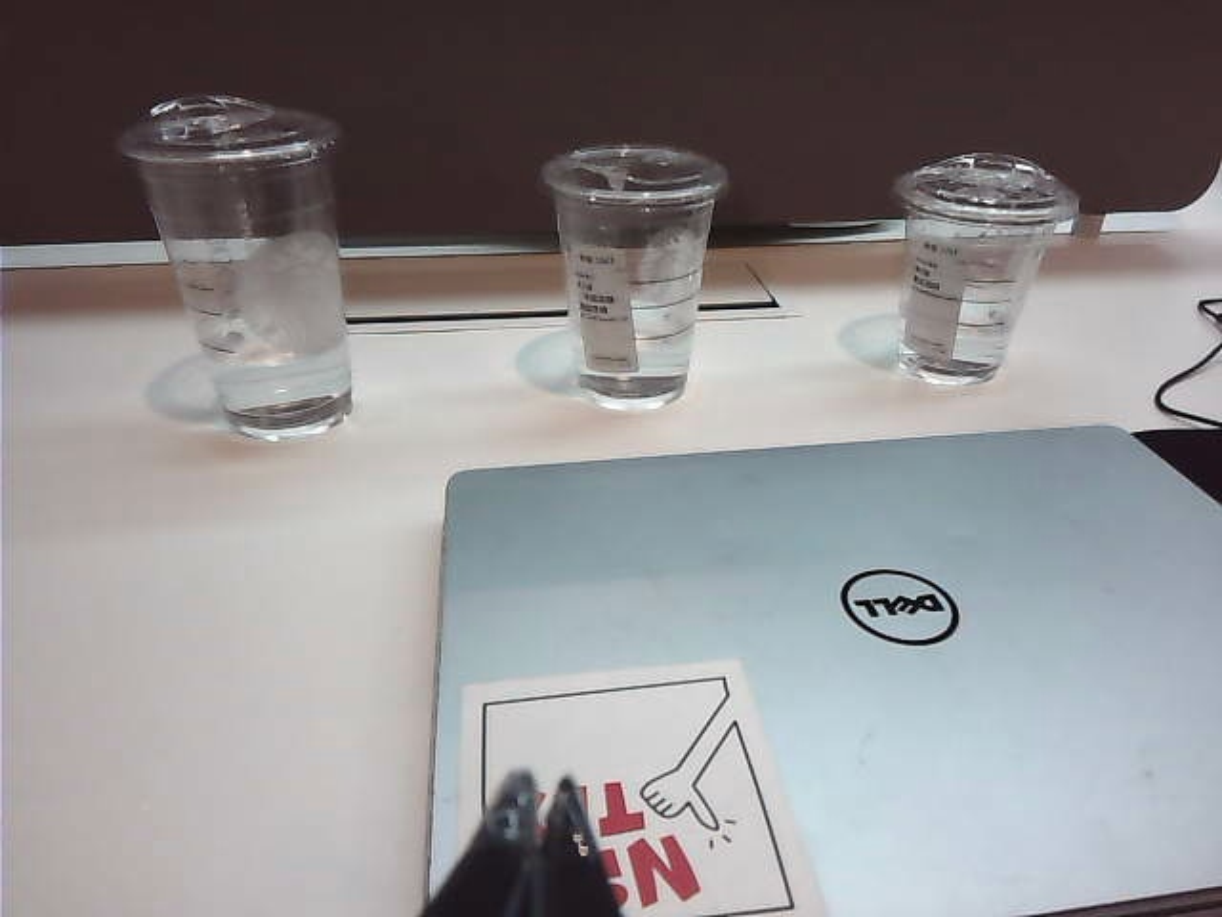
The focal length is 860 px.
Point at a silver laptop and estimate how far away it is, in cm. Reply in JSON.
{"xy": [969, 621], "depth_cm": 31.2}
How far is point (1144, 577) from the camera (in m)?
0.33
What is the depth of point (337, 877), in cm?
24.5
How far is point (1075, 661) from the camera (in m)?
0.30
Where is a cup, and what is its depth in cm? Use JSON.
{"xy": [235, 170], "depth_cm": 37.5}
